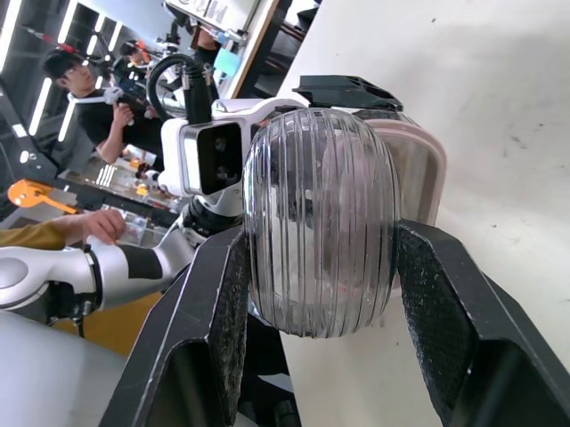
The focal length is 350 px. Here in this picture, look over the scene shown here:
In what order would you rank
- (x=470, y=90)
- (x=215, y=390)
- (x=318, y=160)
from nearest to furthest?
(x=215, y=390) < (x=318, y=160) < (x=470, y=90)

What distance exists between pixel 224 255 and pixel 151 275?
346mm

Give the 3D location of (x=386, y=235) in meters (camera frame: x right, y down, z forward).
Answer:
(0.025, 0.006, 0.089)

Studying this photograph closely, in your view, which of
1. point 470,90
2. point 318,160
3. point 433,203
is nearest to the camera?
point 318,160

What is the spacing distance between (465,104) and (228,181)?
18.5 cm

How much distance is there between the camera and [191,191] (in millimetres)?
164

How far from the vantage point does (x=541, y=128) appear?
0.19m

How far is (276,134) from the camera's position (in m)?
0.09

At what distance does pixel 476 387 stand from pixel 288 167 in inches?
2.38

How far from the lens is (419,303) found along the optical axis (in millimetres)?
77

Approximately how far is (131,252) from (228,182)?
0.26 m

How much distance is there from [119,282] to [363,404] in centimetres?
26.5

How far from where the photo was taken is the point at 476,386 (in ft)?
0.20

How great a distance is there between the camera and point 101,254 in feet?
1.19

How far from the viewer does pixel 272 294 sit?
94 millimetres

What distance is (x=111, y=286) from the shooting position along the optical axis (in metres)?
0.35

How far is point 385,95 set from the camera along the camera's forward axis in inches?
6.41

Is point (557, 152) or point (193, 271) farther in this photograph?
point (557, 152)

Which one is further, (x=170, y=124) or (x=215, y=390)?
(x=170, y=124)

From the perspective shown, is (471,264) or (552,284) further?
(552,284)

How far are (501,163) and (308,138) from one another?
16.8 centimetres

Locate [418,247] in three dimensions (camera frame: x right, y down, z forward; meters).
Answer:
(0.030, 0.008, 0.078)

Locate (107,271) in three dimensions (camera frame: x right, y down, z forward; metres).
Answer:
(-0.185, 0.060, 0.352)
